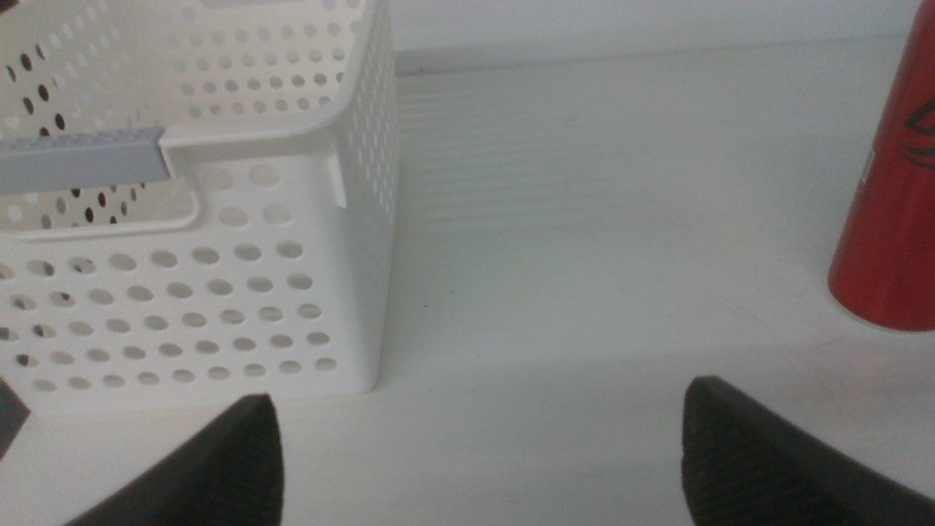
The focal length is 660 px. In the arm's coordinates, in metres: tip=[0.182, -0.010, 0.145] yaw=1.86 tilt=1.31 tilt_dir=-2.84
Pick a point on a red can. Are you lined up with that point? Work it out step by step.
Red can: at (881, 282)
Where the gripper would land, going straight down: below the picture
Error right in the picture: about 0.175 m
Error up in the picture: about 0.153 m
Picture right, in the arm's axes = (cos(yaw), sin(yaw)) = (cos(1.86), sin(1.86)) = (-0.285, 0.958)
Picture up, in the arm's axes = (-sin(yaw), cos(yaw)) = (-0.958, -0.285)
Move = error right * picture right + error up * picture up = 0.175 * (-0.285, 0.958) + 0.153 * (-0.958, -0.285) = (-0.196, 0.124) m
Target = tip + move = (0.182, -0.010) + (-0.196, 0.124) = (-0.014, 0.114) m
Length of the move = sqrt((-0.196)^2 + 0.124^2) = 0.232 m
Lined up (within 0.02 m)? 0.232 >= 0.02, so no
